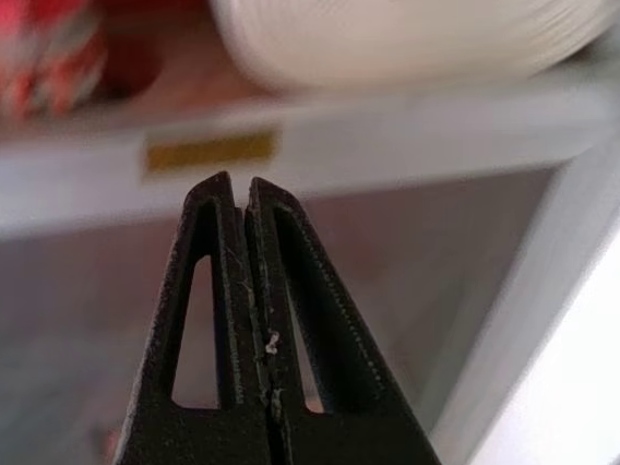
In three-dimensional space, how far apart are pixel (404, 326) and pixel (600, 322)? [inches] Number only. 7.0
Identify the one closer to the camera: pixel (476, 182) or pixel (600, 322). pixel (476, 182)
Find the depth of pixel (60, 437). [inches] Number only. 28.5
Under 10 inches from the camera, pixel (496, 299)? No
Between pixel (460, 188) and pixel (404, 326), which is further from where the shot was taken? pixel (404, 326)
